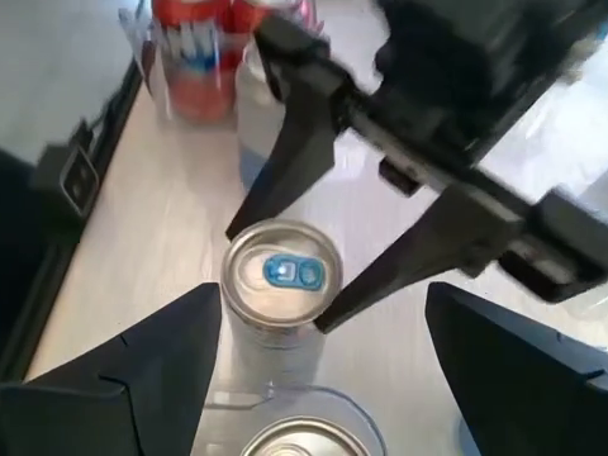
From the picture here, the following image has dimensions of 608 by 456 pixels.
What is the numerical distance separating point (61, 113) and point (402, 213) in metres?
1.616

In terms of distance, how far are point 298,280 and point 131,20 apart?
0.932 feet

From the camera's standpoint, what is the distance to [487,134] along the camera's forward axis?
0.560 ft

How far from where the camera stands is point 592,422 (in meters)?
0.057

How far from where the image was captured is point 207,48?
0.341 meters

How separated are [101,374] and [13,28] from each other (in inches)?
93.98

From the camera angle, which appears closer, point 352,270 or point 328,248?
point 328,248

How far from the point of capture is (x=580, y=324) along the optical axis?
0.330 m

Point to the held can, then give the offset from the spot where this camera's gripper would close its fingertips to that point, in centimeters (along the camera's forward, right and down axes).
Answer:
[276, 281], offset (5.3, -1.8, 0.2)

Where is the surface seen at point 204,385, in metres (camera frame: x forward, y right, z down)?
(0.091, -0.022, 0.035)

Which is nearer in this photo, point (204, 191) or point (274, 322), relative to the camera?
point (274, 322)

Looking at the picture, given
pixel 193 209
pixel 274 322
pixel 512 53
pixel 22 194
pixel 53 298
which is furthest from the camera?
pixel 22 194

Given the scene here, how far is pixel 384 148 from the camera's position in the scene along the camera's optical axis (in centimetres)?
19.1

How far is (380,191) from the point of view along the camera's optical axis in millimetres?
387

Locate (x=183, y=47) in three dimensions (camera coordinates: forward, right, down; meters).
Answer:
(0.338, -0.101, -0.150)

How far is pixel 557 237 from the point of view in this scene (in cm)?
13.7

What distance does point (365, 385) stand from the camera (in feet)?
0.939

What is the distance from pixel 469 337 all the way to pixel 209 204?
0.989 ft
